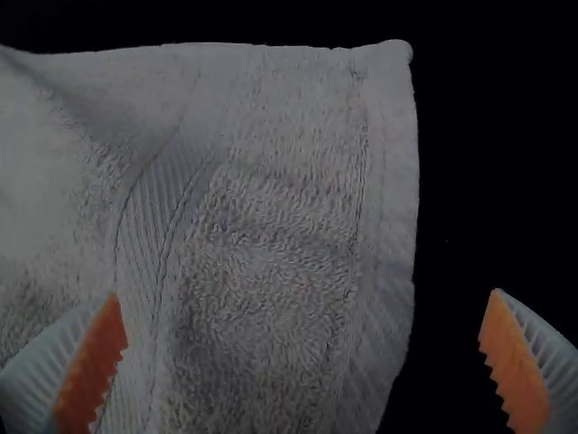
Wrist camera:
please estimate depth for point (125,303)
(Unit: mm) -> Roughly 139 mm
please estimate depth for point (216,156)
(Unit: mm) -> Roughly 158 mm
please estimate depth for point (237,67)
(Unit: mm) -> Roughly 173 mm
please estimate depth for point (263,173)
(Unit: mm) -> Roughly 154 mm
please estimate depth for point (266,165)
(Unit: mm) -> Roughly 155 mm
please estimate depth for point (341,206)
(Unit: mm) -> Roughly 144 mm
